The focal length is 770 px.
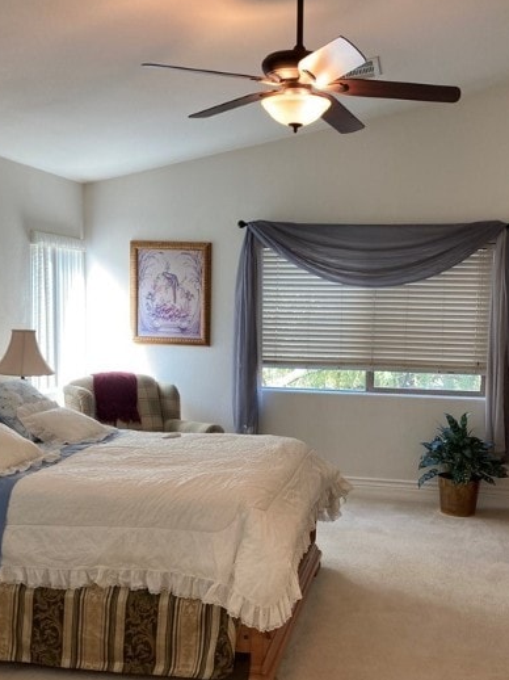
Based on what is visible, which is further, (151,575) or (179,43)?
(179,43)

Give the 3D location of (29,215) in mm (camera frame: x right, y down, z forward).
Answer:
(-1542, -845, 5292)

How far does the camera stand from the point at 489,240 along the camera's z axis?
18.2 feet

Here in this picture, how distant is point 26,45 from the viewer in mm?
3349

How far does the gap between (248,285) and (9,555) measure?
3348mm

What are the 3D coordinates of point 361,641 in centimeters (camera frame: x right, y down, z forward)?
(47, 131, 327)

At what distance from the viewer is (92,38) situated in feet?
11.2

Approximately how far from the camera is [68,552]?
9.55 feet

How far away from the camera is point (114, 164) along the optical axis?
580 cm

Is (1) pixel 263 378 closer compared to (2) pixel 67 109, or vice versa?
(2) pixel 67 109

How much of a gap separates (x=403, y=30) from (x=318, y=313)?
234 cm

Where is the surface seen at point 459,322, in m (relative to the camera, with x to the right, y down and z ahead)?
(1.52, -0.13, 5.74)

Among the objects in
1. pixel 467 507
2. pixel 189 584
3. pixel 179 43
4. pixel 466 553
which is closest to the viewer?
pixel 189 584

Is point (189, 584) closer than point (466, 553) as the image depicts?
Yes

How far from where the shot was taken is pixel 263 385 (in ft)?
20.1

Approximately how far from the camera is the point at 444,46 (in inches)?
175

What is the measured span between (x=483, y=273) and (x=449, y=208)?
54cm

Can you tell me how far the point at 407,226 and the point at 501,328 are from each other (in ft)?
3.29

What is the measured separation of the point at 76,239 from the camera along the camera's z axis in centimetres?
605

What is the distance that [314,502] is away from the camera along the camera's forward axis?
354cm

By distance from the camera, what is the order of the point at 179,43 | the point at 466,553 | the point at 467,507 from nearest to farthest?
the point at 179,43 → the point at 466,553 → the point at 467,507

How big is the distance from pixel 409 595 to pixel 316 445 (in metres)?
2.25

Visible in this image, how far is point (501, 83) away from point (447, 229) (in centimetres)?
103
